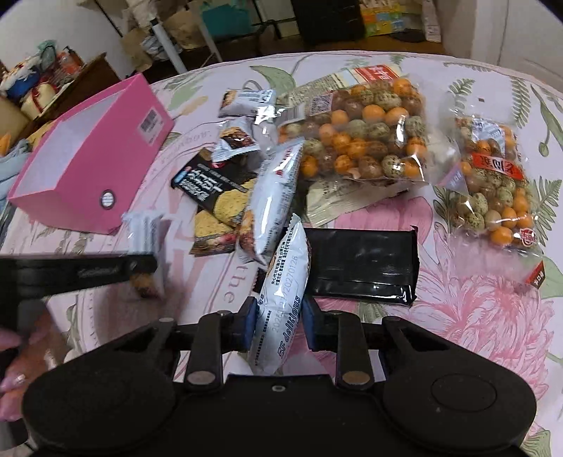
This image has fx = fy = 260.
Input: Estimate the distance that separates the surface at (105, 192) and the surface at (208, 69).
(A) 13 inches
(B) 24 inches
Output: (A)
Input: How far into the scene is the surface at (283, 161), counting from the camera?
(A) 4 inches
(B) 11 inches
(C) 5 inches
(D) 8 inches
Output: (D)
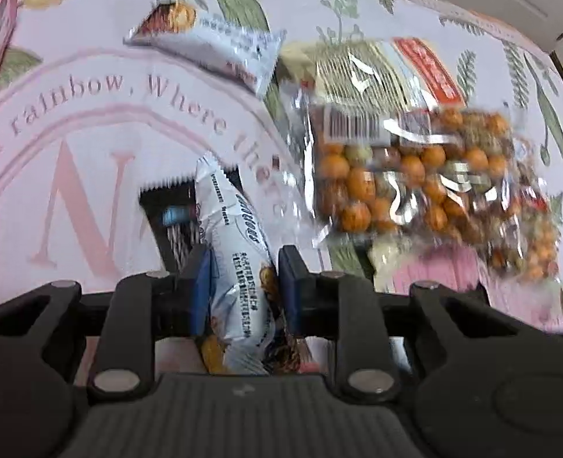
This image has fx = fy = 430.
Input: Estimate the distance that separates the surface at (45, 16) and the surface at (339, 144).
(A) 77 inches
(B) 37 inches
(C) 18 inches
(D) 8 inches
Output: (D)
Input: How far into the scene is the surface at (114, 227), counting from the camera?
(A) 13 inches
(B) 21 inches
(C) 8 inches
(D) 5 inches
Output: (C)
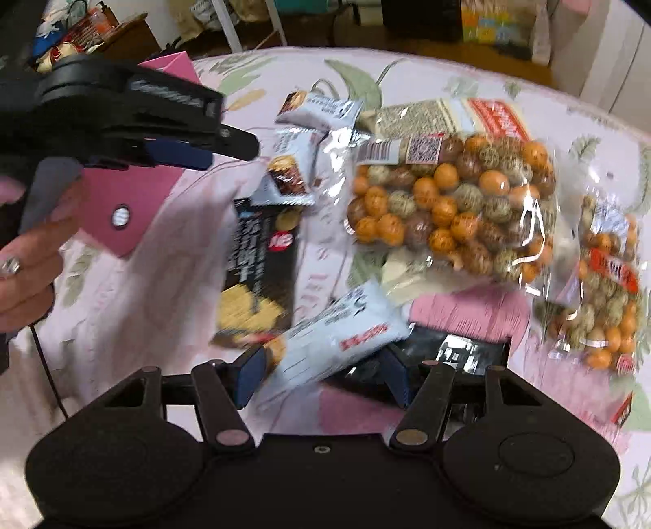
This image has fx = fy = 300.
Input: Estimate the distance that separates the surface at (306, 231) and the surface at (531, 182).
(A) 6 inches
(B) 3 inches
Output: (A)
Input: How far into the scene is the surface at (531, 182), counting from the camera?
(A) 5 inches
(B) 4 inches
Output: (A)
